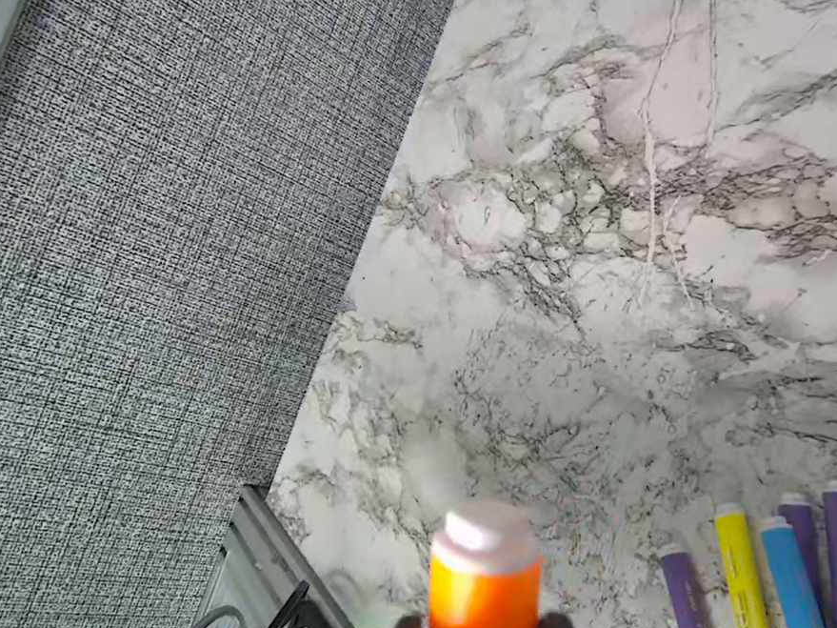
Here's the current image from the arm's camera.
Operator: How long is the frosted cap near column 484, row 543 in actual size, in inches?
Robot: Roughly 0.5 in
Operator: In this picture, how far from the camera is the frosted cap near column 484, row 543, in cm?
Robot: Roughly 8.2 cm
